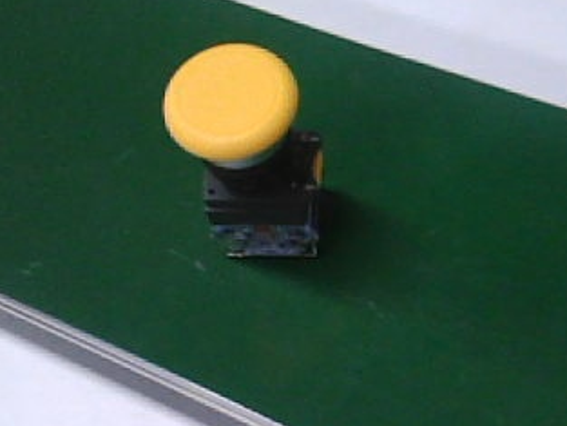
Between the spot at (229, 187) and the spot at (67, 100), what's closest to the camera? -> the spot at (229, 187)
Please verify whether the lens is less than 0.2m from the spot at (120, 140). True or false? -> false
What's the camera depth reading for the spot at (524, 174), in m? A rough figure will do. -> 0.31m
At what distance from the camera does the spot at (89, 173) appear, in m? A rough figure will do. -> 0.34m
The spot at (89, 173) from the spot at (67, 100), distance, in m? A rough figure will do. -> 0.04m
